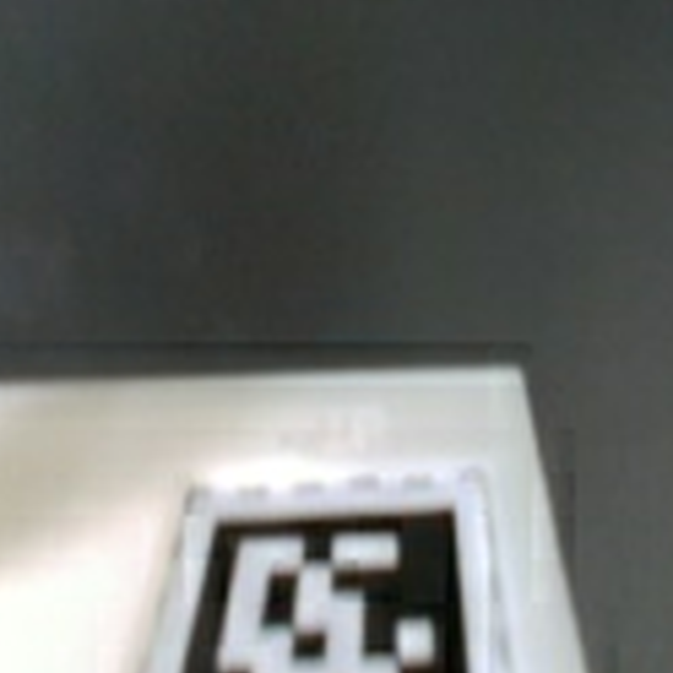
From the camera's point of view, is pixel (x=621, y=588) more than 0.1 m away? yes
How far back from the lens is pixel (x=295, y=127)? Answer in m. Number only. 0.145
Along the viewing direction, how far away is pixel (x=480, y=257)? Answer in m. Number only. 0.147
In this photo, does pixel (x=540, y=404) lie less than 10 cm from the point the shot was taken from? no
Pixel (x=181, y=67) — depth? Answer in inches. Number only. 5.7
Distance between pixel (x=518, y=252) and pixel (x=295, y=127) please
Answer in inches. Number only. 1.6
